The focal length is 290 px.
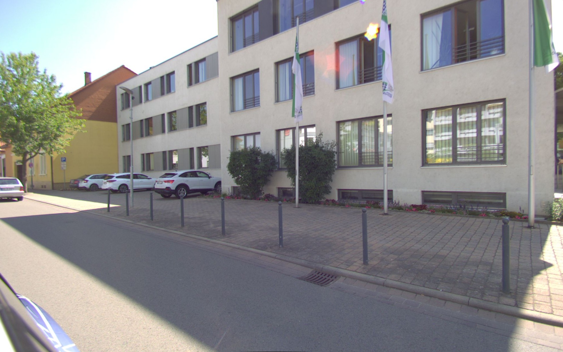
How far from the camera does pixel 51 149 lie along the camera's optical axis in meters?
28.1

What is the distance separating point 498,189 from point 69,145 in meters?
34.2

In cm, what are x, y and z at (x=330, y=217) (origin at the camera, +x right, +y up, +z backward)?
(164, -126, -899)

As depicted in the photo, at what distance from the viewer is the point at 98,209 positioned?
12818 mm

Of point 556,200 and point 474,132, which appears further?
point 474,132

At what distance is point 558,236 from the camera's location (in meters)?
6.03

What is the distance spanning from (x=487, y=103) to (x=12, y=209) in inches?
769

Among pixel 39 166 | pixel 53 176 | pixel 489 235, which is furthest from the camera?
pixel 39 166

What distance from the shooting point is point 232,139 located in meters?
16.7

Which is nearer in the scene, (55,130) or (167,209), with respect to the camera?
(167,209)

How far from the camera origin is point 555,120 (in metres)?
8.04

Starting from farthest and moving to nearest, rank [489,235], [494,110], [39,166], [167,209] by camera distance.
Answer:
[39,166]
[167,209]
[494,110]
[489,235]

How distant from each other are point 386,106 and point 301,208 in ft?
16.1

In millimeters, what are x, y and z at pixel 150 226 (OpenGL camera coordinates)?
(-3709, -1452, -8560)

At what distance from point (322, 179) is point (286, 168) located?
313 cm

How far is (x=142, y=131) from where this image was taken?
29.3 m

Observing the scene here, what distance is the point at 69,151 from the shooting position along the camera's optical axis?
1145 inches

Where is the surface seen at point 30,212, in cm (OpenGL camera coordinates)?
(-1039, -154, -1229)

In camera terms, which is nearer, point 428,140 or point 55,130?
point 428,140

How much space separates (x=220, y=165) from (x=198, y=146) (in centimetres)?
297

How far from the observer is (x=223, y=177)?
17.1 m

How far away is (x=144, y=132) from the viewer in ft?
93.6

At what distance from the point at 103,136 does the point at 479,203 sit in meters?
33.8
